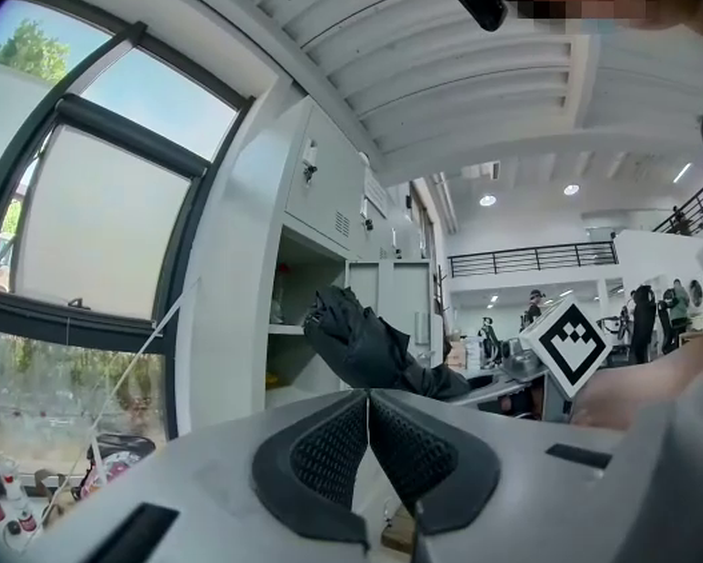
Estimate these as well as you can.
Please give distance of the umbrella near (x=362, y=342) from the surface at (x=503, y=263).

approx 7.111 m

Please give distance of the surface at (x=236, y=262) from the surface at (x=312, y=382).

approx 0.425 m

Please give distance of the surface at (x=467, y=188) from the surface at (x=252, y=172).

approx 6.092 m

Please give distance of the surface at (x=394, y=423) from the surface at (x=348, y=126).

approx 1.860 m

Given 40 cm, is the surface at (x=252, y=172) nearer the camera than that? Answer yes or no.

no

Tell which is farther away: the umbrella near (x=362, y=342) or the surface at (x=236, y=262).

Looks like the surface at (x=236, y=262).

